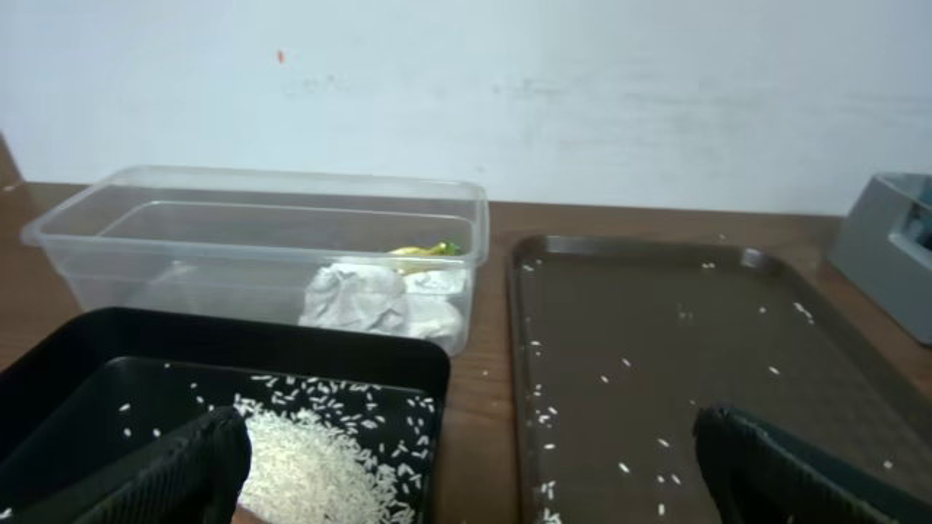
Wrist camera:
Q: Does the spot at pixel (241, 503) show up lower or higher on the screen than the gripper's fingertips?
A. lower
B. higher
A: A. lower
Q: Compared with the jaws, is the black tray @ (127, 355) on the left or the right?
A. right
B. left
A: B. left
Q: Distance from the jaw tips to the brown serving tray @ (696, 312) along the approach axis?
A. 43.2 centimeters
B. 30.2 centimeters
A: B. 30.2 centimeters
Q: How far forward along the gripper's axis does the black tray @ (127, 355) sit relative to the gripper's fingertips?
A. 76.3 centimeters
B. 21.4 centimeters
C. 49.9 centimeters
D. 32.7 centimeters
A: B. 21.4 centimeters
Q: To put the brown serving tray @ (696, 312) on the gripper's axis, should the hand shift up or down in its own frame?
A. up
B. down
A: B. down
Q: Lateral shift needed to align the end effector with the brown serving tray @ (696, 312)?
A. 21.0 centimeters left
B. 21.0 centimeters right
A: B. 21.0 centimeters right
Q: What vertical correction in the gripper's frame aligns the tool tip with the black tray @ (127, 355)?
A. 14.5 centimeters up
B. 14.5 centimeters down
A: B. 14.5 centimeters down
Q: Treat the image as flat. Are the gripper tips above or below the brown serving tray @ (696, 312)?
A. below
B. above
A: A. below
